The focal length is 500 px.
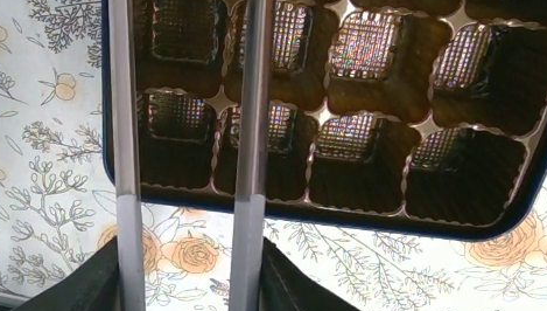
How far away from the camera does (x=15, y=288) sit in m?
0.310

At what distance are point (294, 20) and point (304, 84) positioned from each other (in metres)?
0.037

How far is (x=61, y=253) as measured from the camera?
299 millimetres

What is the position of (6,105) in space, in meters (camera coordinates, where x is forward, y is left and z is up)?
(0.260, 0.148, 0.028)

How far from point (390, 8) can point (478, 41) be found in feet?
0.229

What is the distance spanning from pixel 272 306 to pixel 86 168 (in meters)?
0.204

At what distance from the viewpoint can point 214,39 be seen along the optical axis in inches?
9.46

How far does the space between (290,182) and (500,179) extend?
90mm

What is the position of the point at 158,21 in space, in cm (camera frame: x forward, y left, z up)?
(23.6, 5.5, 6.3)

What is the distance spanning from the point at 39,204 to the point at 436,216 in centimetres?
21.8

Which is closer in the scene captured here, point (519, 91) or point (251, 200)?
point (251, 200)

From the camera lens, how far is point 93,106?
10.29 inches

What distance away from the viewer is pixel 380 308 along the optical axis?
0.317 meters

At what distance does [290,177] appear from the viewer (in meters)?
0.232

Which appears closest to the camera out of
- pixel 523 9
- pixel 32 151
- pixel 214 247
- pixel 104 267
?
pixel 104 267

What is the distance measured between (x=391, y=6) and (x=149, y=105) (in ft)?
0.391

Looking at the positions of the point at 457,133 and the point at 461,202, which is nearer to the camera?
the point at 461,202

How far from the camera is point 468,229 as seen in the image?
0.746 ft

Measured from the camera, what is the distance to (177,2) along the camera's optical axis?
234 mm

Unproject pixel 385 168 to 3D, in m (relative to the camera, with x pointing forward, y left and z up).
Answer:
(0.247, -0.051, -0.007)

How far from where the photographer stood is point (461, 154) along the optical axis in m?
0.268

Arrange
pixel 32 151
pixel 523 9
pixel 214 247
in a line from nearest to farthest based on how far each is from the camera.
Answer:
1. pixel 523 9
2. pixel 32 151
3. pixel 214 247

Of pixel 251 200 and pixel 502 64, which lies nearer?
pixel 251 200
